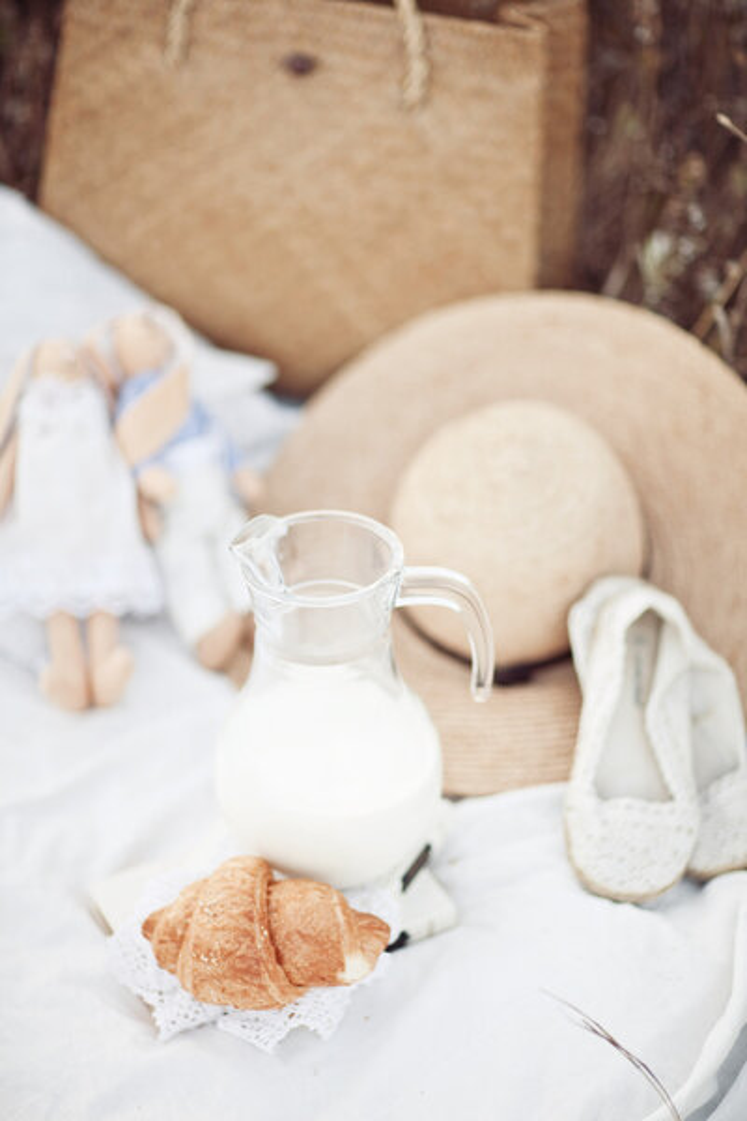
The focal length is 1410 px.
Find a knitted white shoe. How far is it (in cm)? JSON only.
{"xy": [630, 742], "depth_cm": 85.9}
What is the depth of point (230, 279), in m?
1.253
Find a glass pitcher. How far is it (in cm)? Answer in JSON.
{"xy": [337, 701], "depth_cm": 71.2}
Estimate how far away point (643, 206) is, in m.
1.210
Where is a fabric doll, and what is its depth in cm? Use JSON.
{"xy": [182, 482], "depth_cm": 100.2}
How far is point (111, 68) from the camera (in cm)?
116.9
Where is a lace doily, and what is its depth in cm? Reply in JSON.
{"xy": [228, 1019], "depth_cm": 72.0}
